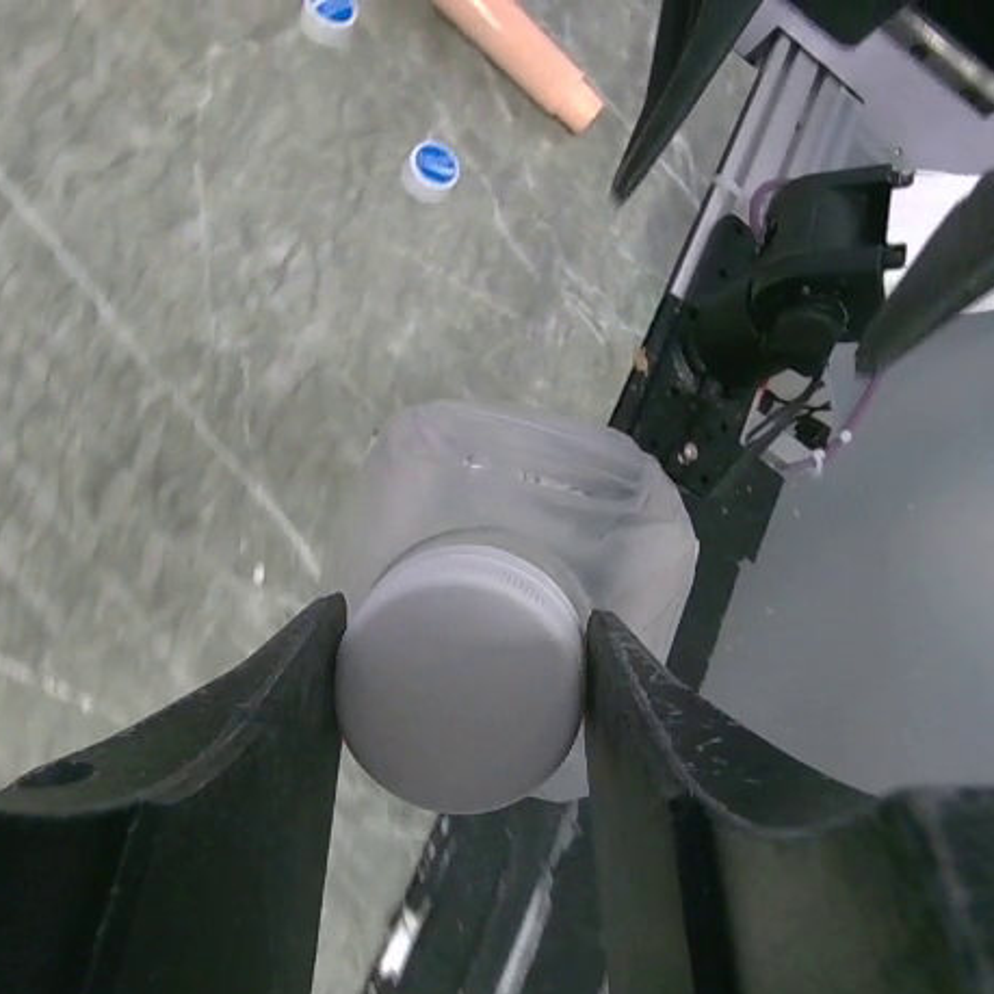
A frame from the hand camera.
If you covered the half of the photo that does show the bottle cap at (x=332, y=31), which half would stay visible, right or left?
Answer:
right
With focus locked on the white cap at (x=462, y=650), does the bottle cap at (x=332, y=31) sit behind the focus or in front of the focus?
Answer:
behind the focus
